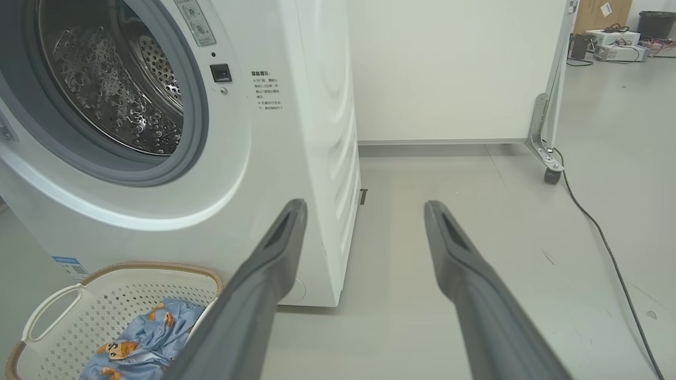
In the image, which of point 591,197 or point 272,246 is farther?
point 591,197

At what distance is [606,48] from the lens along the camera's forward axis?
2.042 m

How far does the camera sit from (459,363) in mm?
485

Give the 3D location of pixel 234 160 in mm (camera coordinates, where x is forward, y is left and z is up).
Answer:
(440, 148, 42)

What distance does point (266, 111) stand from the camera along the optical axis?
373 mm

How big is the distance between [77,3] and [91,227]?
0.401m

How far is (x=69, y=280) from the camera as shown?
0.749m

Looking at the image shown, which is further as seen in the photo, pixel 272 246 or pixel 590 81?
pixel 590 81

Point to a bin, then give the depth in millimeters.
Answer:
(654, 22), 2070 millimeters

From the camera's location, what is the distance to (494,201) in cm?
84.9

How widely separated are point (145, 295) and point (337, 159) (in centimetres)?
45.9

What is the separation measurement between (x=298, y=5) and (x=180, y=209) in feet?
1.174

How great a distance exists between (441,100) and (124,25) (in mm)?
842

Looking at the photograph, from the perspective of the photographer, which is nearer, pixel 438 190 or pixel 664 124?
pixel 438 190

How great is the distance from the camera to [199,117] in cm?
41.4

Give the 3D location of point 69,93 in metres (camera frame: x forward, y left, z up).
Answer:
(0.523, 0.456, 0.164)

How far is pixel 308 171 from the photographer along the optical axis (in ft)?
1.353

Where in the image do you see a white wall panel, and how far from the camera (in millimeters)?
[452, 53], 875 millimeters

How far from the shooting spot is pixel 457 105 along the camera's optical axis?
37.52 inches
